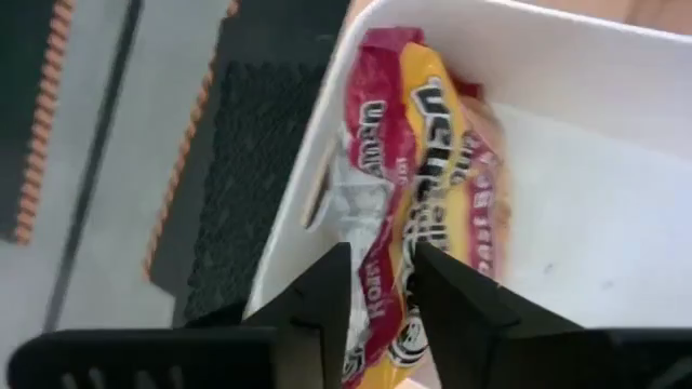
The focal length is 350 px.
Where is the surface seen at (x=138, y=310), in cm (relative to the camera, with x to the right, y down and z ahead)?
(-71.5, 38.3, 117.5)

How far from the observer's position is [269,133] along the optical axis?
0.548 metres

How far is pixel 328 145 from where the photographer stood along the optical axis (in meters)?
0.128

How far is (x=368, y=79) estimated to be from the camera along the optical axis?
10.8 centimetres

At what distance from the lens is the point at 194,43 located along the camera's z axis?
3.737ft

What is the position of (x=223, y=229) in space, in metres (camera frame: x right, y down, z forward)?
(-0.207, 0.052, 0.573)

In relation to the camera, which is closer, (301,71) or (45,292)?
(301,71)

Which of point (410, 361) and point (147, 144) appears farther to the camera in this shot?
point (147, 144)

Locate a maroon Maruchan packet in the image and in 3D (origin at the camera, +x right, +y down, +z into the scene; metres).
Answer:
(433, 184), at (0.025, -0.004, 0.105)

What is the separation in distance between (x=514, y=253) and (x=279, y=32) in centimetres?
50.9

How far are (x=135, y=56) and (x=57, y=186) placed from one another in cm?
60.2

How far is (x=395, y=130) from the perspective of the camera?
0.343 feet

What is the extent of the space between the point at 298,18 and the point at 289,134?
181mm

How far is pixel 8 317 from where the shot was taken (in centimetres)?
139.8

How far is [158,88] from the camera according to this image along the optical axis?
118.7cm

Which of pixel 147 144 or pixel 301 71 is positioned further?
pixel 147 144

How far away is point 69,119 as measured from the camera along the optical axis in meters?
1.335

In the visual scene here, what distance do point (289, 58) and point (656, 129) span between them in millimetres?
490
